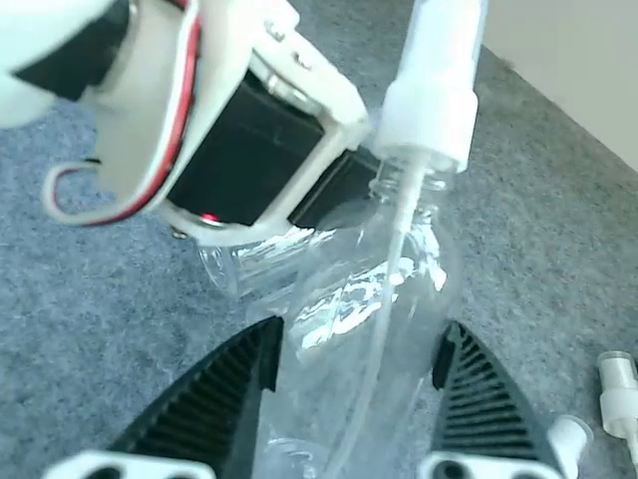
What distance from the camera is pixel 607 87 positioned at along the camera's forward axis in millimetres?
398

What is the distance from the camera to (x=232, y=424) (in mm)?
89

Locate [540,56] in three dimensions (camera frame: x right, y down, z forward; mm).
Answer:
(201, -176, 433)

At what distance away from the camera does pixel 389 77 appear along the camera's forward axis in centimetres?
38.9

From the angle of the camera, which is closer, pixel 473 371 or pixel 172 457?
pixel 172 457

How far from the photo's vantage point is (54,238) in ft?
0.697

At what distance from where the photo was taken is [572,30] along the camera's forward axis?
0.405m

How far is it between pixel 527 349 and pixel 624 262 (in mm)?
133

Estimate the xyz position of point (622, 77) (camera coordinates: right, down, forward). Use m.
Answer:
(0.251, -0.140, 0.387)

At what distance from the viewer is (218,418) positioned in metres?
0.089

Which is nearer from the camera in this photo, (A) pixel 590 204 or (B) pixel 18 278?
(B) pixel 18 278

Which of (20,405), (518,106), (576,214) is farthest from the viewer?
(518,106)

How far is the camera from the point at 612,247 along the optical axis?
13.07 inches

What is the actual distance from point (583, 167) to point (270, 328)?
368 millimetres

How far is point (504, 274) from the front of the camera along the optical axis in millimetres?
283

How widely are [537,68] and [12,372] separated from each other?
471mm

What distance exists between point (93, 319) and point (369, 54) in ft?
1.048
